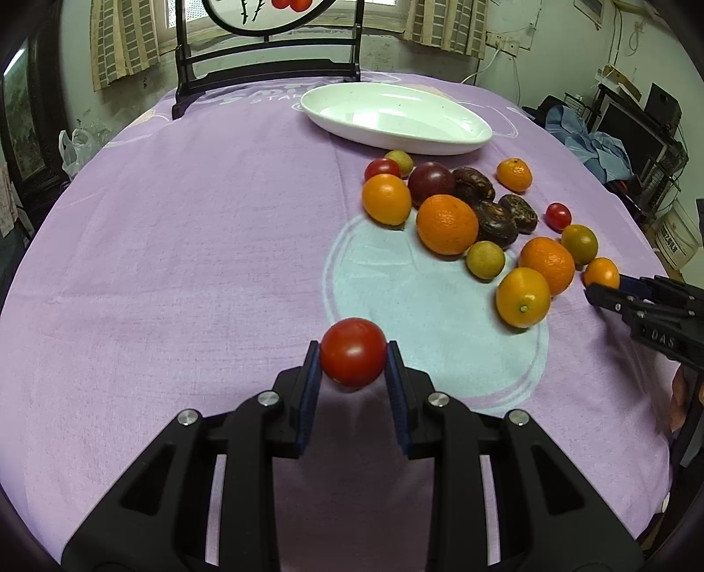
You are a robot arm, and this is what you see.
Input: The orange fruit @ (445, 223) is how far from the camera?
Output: 16.2 centimetres
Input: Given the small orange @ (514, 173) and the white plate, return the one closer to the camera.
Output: the small orange
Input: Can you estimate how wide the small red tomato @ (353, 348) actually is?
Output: 2.7 centimetres
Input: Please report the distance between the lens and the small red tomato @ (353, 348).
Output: 10.4 centimetres
